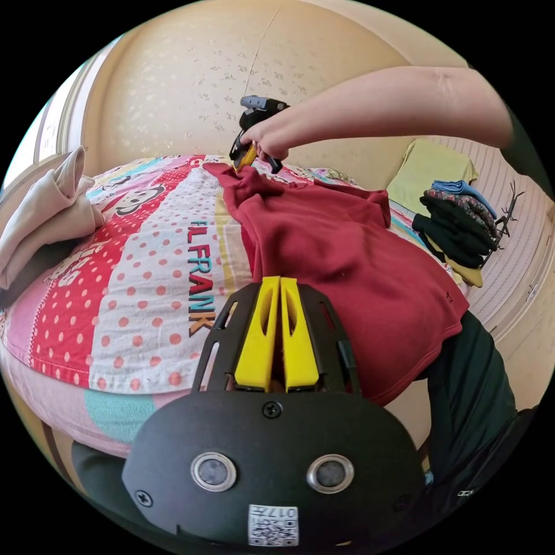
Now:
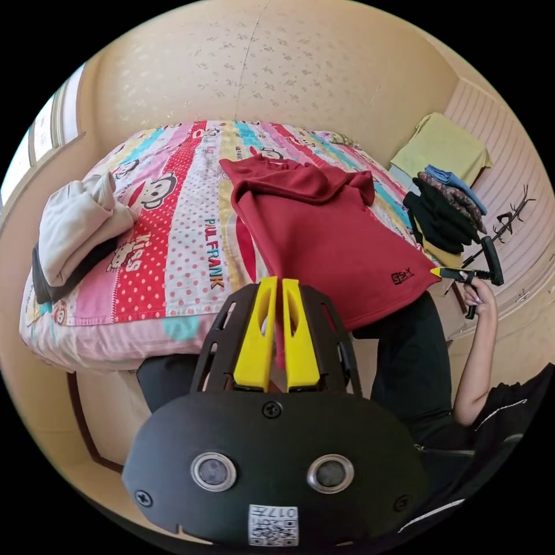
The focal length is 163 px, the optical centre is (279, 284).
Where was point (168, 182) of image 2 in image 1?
[154, 191]
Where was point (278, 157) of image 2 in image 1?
[283, 181]
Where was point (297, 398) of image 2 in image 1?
on the gripper
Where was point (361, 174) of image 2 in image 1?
[377, 193]
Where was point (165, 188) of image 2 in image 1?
[149, 195]
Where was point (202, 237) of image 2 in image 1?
[181, 241]
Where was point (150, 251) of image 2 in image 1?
[98, 259]
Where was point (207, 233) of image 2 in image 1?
[192, 236]
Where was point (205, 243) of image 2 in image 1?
[185, 245]
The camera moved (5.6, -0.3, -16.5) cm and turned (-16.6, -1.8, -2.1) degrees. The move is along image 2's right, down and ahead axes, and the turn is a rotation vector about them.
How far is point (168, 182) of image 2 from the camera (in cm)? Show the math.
Same point in image 1: (154, 191)
Lens distortion: too large to triangulate
Depth ≈ 40.6 cm
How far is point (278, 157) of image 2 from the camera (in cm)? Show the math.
Same point in image 1: (283, 181)
Lens distortion: too large to triangulate
Depth ≈ 63.7 cm
